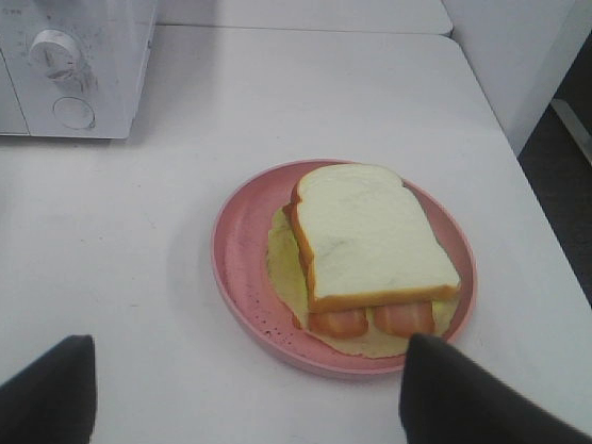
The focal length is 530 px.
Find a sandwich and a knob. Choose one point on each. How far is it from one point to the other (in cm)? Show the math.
Sandwich: at (363, 276), depth ≈ 37.6 cm
Knob: at (55, 55), depth ≈ 42.7 cm
Gap across the image ≈ 29.1 cm
Depth gap = 42.7 − 37.6 = 5.1 cm
Straight-line distance = √(gap across the image² + depth gap²) = √(29.1² + 5.1²) = 29.5 cm
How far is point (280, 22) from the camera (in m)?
0.699
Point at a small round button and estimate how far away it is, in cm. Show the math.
Pixel: (72, 112)
Edge pixels: (53, 112), (93, 112)
Apparent size = 93 − 53 = 40 px
Physical size ≈ 3.5 cm
Distance = focal length × physical size / apparent size = 530 × 3.5 / 40 = 46.4 cm
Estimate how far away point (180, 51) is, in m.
0.647
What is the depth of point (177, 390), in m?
0.371
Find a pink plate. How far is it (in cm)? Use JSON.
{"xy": [243, 223], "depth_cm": 45.5}
